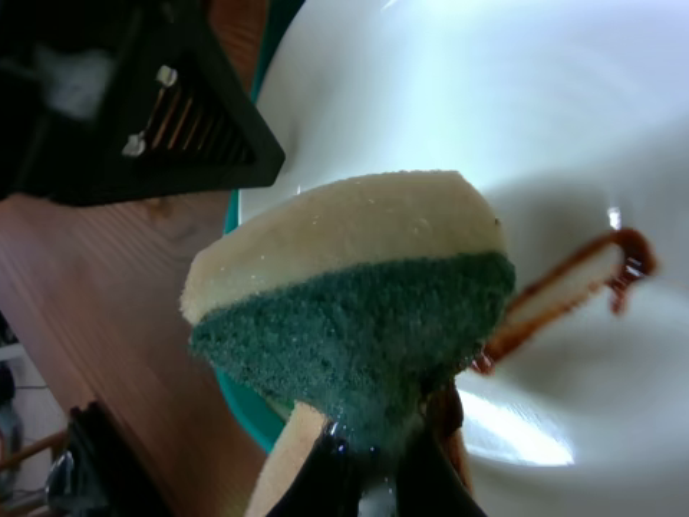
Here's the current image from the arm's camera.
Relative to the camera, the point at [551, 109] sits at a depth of 5.4 in.
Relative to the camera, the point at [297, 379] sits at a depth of 3.1 in.
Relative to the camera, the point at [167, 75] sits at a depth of 5.0 in.
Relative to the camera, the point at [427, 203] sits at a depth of 3.2 in.
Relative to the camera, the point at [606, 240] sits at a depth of 5.1 in.
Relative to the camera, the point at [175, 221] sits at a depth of 11.6 in.
